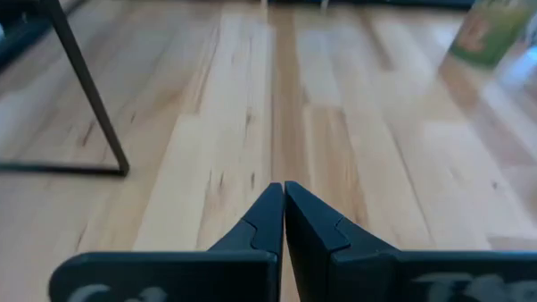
Would the hand remain short of the green-labelled can seen at 505,7 following a 0.17 m forward move along its axis?
yep
The green-labelled can seen at 505,7: lateral and vertical shift needed to align the TCP, in m?
right 0.28 m / up 0.09 m
